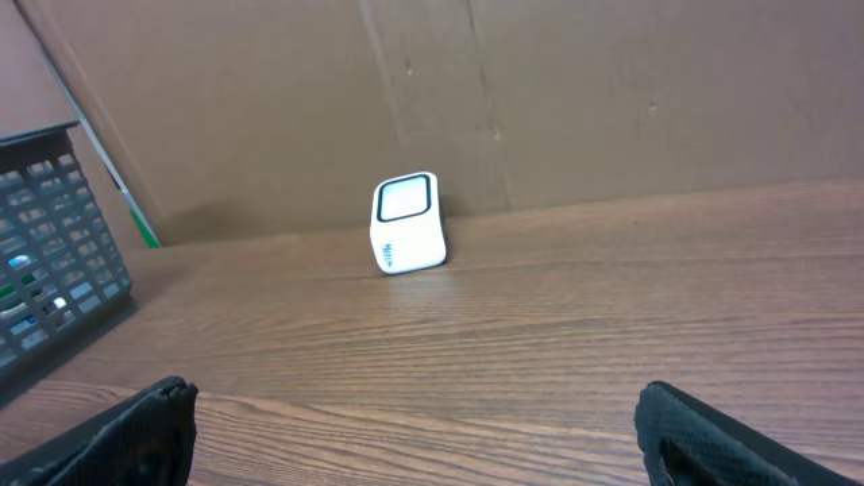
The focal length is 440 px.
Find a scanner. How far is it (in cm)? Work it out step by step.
Location: (407, 223)
Edge pixels: (371, 228), (442, 218)
Size in the image = sqrt((442 - 371)**2 + (228 - 218)**2) = 72 px
True size ~ 9.0 cm
Distance = focal length * true size / size in the image = 440 * 9.0 / 72 = 55.0 cm
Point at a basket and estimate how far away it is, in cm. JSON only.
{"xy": [62, 258], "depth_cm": 57.3}
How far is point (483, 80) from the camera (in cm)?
56.8
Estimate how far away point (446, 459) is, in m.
0.297
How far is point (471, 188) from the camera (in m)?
0.650
